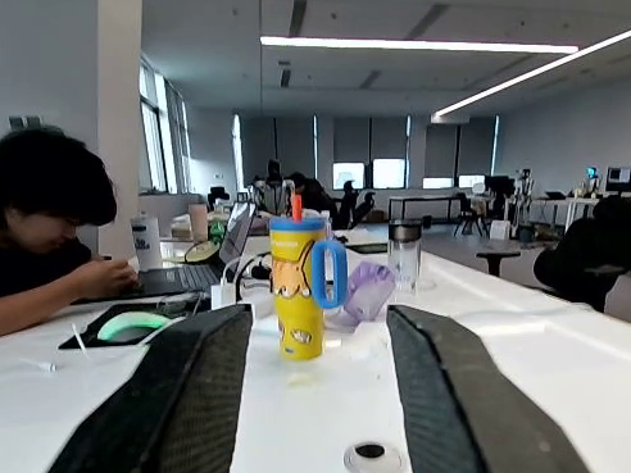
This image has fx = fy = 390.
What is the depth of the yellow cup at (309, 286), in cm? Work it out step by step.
Physical size ~ 21.1 cm
Endpoints: (307, 218), (312, 357)
Size in the image = sqrt((312 - 307)**2 + (357 - 218)**2) = 139 px
Distance = focal length * physical size / size in the image = 390 * 21.1 / 139 = 59.2 cm
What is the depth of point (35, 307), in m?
0.758
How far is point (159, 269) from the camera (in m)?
1.241
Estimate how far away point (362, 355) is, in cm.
60.4
